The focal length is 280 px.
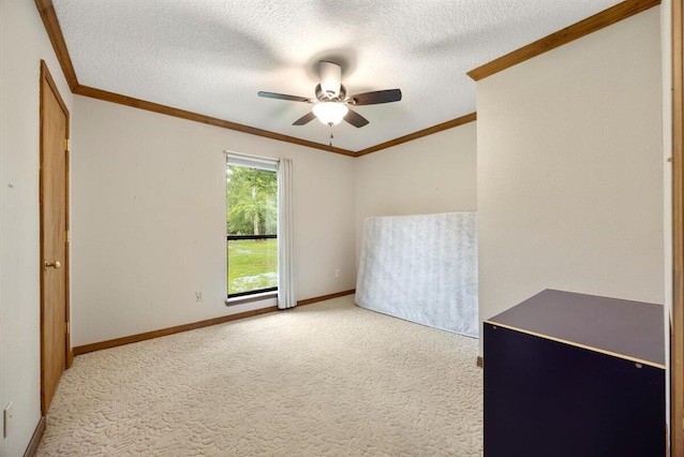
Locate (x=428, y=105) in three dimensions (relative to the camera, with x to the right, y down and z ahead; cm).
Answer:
(96, -136, 316)

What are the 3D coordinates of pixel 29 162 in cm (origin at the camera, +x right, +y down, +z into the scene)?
(-166, -35, 151)

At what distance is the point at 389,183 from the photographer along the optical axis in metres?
4.53

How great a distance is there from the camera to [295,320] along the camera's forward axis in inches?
142

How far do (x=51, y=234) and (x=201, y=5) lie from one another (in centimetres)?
178

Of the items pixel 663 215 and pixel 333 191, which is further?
pixel 333 191

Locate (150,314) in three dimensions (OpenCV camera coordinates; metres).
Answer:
(-2.01, 0.91, 2.99)

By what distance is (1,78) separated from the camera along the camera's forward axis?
1196 millimetres

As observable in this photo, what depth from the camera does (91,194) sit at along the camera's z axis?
2.70 m

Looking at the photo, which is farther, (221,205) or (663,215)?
(221,205)

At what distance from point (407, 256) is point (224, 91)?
284cm

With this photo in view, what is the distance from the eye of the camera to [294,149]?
4.23 meters

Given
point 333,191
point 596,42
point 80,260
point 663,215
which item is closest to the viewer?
point 663,215

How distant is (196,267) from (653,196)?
12.9 feet

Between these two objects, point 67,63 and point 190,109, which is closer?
point 67,63

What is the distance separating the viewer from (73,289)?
2588mm

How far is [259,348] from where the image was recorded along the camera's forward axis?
109 inches

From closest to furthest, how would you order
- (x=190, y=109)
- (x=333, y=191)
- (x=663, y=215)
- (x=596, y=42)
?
(x=663, y=215) → (x=596, y=42) → (x=190, y=109) → (x=333, y=191)

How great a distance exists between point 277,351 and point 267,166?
2.47 meters

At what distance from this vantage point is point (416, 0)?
1.69m

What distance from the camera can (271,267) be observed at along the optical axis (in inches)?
162

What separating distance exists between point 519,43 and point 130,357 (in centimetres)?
409

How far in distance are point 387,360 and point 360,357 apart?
24cm
